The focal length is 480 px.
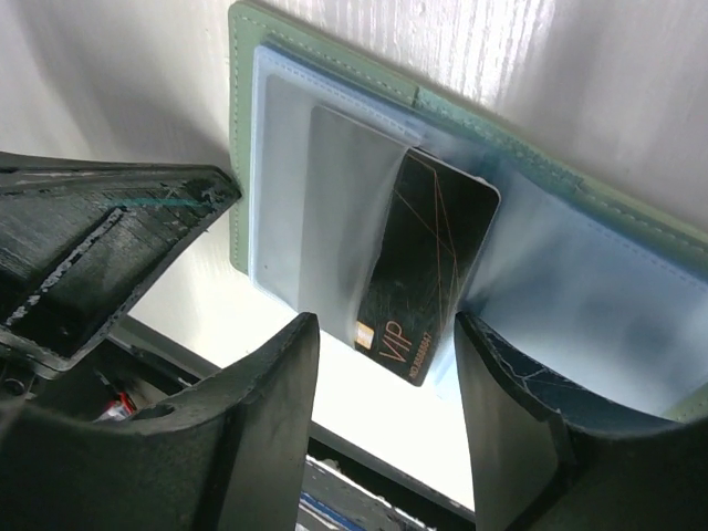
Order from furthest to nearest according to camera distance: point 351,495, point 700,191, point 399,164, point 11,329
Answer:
point 351,495 → point 11,329 → point 399,164 → point 700,191

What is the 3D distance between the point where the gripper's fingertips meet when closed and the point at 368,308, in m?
0.010

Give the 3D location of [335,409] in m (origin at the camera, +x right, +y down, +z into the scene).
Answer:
(-0.009, 0.072, 0.240)

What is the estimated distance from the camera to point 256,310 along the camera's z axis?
0.739 feet

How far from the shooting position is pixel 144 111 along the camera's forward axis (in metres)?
0.185

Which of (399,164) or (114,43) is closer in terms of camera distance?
(399,164)

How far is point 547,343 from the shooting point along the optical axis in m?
0.129

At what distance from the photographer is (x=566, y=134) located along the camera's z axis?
103mm

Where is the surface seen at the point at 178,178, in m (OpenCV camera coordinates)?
(-0.058, -0.029, 0.163)

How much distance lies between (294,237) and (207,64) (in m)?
0.060

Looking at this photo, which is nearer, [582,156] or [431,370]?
[582,156]

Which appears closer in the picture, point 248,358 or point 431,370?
point 248,358

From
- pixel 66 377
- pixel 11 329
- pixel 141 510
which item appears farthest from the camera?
pixel 66 377

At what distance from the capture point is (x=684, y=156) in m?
0.092

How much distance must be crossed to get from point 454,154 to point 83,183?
4.48 inches

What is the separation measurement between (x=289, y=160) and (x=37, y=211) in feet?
0.254

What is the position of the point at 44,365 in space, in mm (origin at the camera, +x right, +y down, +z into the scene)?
(-101, 33, 164)

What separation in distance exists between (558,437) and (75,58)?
0.211 metres

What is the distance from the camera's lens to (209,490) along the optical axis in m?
0.062

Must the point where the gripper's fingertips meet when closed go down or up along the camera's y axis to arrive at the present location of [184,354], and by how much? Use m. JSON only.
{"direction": "down", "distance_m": 0.038}

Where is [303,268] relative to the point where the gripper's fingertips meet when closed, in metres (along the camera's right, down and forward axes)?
(-0.028, -0.016, 0.022)

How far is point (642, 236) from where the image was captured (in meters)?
0.102

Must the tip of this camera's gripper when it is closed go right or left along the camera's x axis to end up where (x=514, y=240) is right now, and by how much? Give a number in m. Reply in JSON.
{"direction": "right", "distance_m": 0.031}

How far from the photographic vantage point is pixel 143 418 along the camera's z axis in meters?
0.075

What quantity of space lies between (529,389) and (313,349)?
0.069 meters

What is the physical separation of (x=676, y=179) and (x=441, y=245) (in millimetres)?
56

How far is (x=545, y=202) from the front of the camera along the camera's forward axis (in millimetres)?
110
